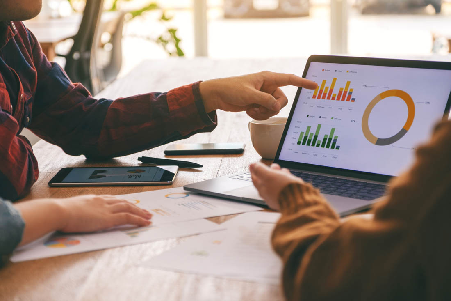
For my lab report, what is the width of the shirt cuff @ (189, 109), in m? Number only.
0.063
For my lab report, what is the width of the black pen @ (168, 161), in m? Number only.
0.009
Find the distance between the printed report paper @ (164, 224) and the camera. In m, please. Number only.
0.999
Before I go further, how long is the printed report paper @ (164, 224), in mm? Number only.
330
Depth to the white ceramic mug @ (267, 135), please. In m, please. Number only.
1.257
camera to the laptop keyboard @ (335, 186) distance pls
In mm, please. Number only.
1080
